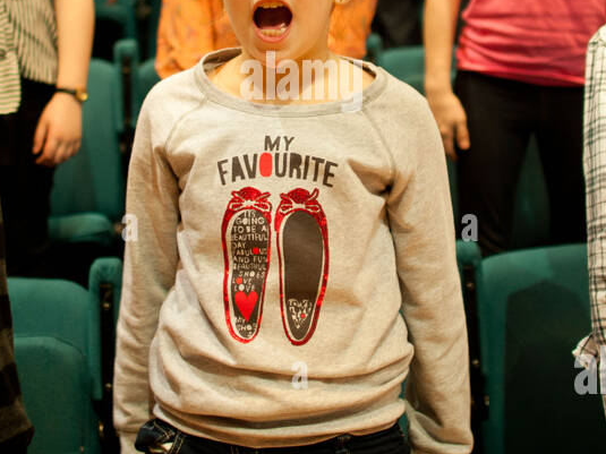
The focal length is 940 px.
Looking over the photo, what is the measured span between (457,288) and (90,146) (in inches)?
51.8

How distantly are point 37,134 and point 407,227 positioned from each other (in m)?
0.74

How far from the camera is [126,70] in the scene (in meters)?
2.33

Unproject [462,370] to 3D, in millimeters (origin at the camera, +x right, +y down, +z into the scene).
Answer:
(197, 175, 1184)

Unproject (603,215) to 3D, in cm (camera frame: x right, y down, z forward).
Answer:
(39, -2, 124)

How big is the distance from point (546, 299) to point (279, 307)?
2.07ft

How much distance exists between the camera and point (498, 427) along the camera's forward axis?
4.98 feet

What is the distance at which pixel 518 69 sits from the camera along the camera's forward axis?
1721 mm

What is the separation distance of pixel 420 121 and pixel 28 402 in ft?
2.28

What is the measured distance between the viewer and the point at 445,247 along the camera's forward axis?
1.16 m

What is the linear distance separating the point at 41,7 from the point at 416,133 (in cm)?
83

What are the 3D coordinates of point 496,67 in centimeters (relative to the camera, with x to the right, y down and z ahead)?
(36, -30, 174)

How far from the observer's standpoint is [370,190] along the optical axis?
1.12 meters

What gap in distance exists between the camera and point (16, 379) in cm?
116

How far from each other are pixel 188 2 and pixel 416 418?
3.07 ft

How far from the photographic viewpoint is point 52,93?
1.67 metres

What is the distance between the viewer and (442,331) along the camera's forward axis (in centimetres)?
117

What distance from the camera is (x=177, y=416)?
3.71 ft
